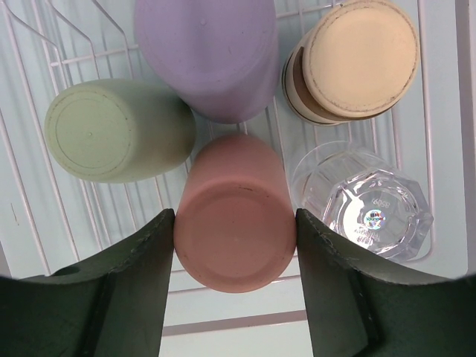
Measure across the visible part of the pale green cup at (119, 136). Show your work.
Physical size ≈ 5.9 cm
Opposite edges: (119, 79), (119, 182)
Apparent size = 182 - 79 = 103 px
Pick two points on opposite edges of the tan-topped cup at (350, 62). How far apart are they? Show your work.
Physical size ≈ 6.3 cm
Opposite edges: (314, 26), (392, 105)
Apparent size = sqrt((392 - 314)^2 + (105 - 26)^2) = 111 px
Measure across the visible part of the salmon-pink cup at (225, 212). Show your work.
Physical size ≈ 5.6 cm
Opposite edges: (176, 212), (293, 212)
Apparent size = 293 - 176 = 117 px
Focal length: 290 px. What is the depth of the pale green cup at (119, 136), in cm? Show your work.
Depth = focal length * physical size / apparent size = 290 * 5.9 / 103 = 16.6 cm
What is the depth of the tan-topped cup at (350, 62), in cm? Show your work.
Depth = focal length * physical size / apparent size = 290 * 6.3 / 111 = 16.5 cm
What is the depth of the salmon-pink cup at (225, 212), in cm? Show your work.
Depth = focal length * physical size / apparent size = 290 * 5.6 / 117 = 13.9 cm
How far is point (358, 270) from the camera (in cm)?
7.1
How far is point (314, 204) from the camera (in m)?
0.200
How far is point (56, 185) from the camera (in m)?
0.301
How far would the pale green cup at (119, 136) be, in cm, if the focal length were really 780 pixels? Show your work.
Depth = focal length * physical size / apparent size = 780 * 5.9 / 103 = 44.7 cm
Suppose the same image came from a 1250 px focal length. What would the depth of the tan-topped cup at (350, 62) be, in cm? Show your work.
Depth = focal length * physical size / apparent size = 1250 * 6.3 / 111 = 70.9 cm
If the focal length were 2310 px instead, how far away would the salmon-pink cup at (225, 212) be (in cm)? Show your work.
Depth = focal length * physical size / apparent size = 2310 * 5.6 / 117 = 110.6 cm
